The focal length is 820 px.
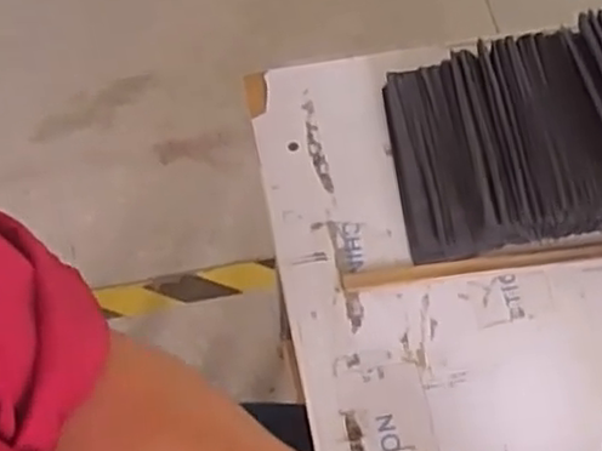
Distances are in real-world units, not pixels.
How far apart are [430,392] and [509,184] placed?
159 mm

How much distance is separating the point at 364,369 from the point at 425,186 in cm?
14.4

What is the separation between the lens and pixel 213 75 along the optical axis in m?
1.509

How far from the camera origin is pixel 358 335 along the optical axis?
0.571m

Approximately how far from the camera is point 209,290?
4.627 feet

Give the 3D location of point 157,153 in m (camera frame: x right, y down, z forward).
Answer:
(-0.267, -0.134, 1.529)

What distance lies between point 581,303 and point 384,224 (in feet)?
0.506

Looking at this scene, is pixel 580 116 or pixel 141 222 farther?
pixel 141 222

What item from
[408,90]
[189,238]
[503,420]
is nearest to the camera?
[503,420]

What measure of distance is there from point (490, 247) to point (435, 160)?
0.254 ft

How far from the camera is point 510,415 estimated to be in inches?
21.80

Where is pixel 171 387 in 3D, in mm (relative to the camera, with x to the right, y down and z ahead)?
(-62, 78, 394)

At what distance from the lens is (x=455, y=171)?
1.967ft

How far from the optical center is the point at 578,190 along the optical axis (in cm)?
56.1

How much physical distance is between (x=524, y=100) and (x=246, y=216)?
34.72 inches

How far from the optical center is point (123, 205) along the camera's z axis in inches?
58.95

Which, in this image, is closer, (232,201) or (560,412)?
(560,412)

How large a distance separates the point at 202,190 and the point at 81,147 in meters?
0.276

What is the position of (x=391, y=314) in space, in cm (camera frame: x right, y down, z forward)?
(6.4, 6.3, 57.5)

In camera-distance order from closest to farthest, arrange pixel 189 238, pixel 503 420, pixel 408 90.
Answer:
pixel 503 420 < pixel 408 90 < pixel 189 238

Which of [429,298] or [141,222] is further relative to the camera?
[141,222]

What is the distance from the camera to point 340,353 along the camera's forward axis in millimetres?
567

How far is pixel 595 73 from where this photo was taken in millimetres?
578
